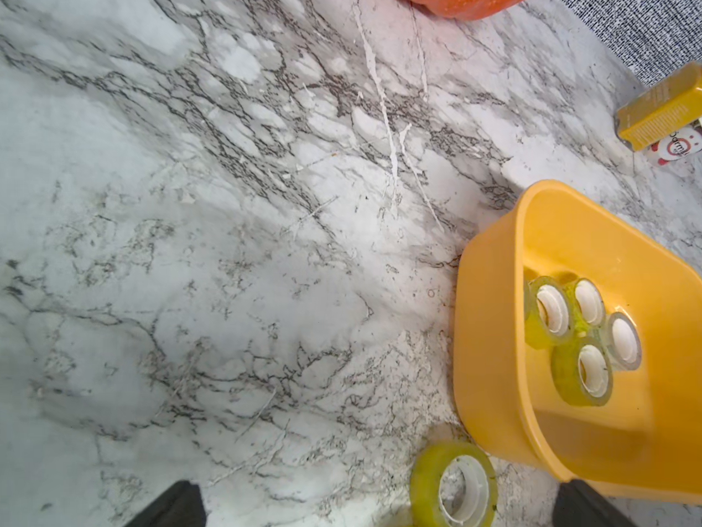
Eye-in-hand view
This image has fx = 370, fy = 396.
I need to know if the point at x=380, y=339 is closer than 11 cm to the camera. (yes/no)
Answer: no
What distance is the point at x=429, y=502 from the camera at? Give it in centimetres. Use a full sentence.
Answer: The distance between the lens and the point at x=429, y=502 is 17.4 cm.
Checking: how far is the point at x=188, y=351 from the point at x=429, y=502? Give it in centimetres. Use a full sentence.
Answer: A straight line from the point at x=188, y=351 to the point at x=429, y=502 would be 13.2 cm long.
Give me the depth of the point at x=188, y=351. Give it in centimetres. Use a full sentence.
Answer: In this image, the depth of the point at x=188, y=351 is roughly 16.2 cm.
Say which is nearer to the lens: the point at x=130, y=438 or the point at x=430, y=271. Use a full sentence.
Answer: Between the point at x=130, y=438 and the point at x=430, y=271, the one more in the foreground is the point at x=130, y=438.
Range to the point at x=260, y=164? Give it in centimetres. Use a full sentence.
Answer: The camera is separated from the point at x=260, y=164 by 20.3 cm.
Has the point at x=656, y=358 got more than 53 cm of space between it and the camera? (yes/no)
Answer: no
